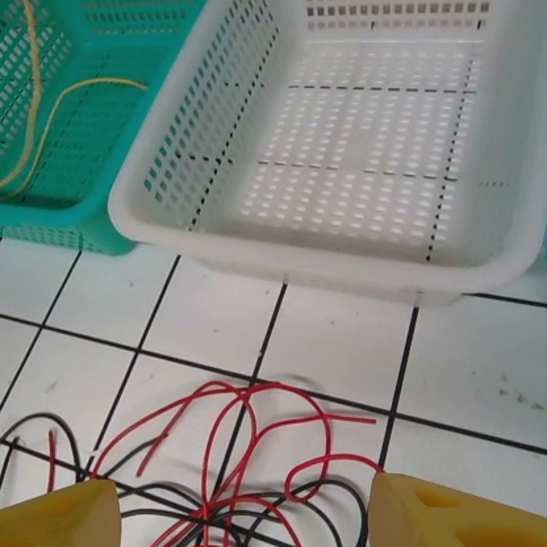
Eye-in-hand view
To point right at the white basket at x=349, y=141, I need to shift 10 centimeters to the right and 1 centimeter up.
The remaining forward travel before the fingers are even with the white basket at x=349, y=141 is 41 centimeters.
